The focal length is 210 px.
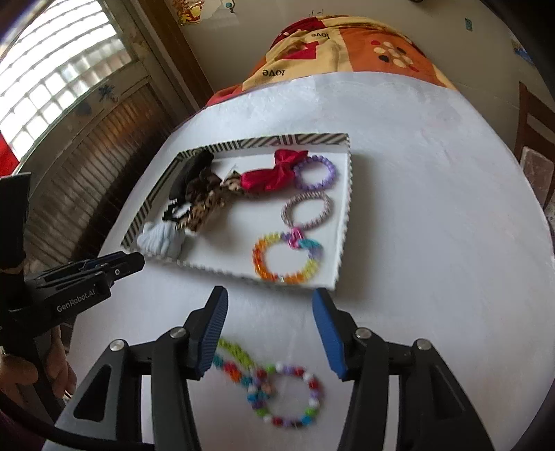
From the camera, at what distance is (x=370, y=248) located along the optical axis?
209 mm

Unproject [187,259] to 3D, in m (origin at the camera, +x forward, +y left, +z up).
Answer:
(0.275, 0.110, -0.030)

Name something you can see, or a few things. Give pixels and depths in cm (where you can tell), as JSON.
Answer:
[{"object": "lilac bracelet", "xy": [307, 210]}, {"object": "white-covered bench", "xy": [434, 215], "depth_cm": 20.0}, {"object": "purple bead bracelet", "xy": [314, 172]}, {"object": "rainbow bracelet", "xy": [288, 258]}]

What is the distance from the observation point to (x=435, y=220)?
19.6 cm

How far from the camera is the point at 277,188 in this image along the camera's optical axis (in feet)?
0.87

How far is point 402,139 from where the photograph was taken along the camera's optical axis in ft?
0.89

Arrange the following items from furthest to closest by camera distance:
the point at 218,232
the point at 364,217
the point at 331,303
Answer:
the point at 218,232 > the point at 364,217 > the point at 331,303

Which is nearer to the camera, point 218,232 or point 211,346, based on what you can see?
point 211,346

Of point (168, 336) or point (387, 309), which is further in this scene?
point (387, 309)

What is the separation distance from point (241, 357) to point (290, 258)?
0.384ft

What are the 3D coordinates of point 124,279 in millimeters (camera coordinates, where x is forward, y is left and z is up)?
(299, 245, -71)

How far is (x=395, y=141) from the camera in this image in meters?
0.27

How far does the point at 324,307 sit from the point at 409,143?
0.32 m

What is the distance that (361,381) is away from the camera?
0.05 metres

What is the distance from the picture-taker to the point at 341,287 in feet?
0.65

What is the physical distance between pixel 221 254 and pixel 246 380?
153 mm

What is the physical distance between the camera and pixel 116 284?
30.1 centimetres

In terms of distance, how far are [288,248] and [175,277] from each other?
15.7cm
